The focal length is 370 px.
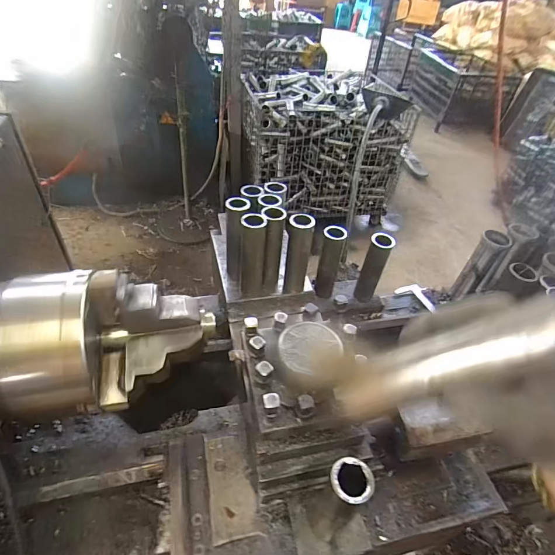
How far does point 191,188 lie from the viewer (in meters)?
2.25

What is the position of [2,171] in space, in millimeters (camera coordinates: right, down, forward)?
(-509, -196, 681)

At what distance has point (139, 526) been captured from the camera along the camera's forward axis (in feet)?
1.89

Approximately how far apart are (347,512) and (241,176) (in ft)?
6.85

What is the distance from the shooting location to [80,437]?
674mm

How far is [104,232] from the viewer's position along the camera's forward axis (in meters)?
2.25

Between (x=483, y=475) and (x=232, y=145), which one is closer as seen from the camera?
(x=483, y=475)

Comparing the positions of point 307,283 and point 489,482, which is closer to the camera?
point 489,482

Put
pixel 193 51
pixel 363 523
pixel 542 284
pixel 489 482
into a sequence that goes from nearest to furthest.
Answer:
1. pixel 363 523
2. pixel 489 482
3. pixel 542 284
4. pixel 193 51

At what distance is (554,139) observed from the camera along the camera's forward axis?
2209 millimetres

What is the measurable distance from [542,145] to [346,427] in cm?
258.5

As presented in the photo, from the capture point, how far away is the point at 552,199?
226.8cm

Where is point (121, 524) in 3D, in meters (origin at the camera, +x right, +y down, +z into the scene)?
(-0.244, 0.387, 0.577)

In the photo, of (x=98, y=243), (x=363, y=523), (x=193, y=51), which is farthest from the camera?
(x=98, y=243)

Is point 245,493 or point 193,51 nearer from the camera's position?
point 245,493

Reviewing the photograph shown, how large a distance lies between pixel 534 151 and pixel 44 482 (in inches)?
113.82

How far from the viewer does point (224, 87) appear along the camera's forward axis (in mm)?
2059

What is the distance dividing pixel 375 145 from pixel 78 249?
181.9cm

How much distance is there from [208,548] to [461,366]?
0.45 m

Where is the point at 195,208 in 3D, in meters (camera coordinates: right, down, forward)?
(-0.521, -0.439, 2.336)

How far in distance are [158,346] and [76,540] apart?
1.100ft

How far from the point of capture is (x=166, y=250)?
2189 millimetres

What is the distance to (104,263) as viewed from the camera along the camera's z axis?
2121 millimetres
